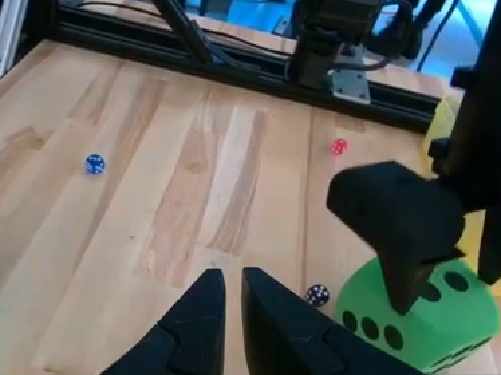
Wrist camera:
**Question:** Across and up/down, how far is the green die at (x=450, y=322) from where the TCP is pointing?
**Answer:** The offset is 5.9 inches to the right and 4.1 inches down.

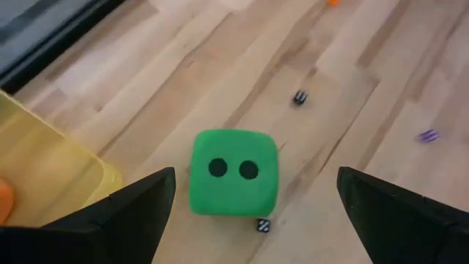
**Question:** Across and up/down, how far is the bright green die from where the TCP is pointing?
**Answer:** The offset is 0.5 inches to the left and 2.3 inches down.

